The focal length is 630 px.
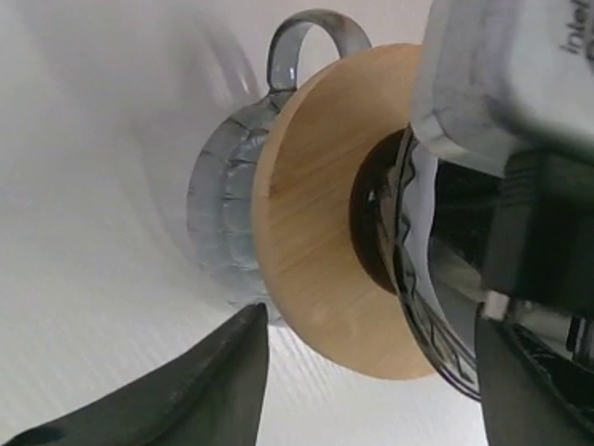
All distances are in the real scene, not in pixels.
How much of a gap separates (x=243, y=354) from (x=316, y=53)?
0.234m

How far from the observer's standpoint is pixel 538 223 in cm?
6.3

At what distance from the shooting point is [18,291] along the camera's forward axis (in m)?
0.260

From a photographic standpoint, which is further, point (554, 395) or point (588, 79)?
point (554, 395)

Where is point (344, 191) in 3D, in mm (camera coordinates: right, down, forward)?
(16, -10, 205)

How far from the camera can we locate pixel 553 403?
0.081 meters

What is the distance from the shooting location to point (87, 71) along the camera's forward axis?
0.892 feet

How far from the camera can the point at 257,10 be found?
12.13 inches

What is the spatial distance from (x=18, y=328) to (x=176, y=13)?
149mm

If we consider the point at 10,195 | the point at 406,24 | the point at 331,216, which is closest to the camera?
the point at 331,216

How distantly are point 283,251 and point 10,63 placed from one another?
14.2 cm

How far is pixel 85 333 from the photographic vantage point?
10.70 inches

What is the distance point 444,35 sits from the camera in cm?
7.9

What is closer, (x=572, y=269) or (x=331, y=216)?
(x=572, y=269)

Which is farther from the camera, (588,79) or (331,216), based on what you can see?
(331,216)

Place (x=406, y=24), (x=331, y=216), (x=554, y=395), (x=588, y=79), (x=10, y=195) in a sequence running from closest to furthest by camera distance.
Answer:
(x=588, y=79) → (x=554, y=395) → (x=331, y=216) → (x=10, y=195) → (x=406, y=24)

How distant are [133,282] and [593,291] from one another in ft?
0.792

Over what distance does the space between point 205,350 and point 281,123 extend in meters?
0.103

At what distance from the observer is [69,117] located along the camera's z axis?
0.269 meters

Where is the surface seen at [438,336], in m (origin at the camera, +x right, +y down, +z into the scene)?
(0.038, 0.030, 0.162)

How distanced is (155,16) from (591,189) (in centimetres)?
25.7

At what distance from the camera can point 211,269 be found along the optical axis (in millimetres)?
297

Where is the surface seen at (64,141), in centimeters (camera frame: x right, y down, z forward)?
(-9.3, -3.3, 26.8)
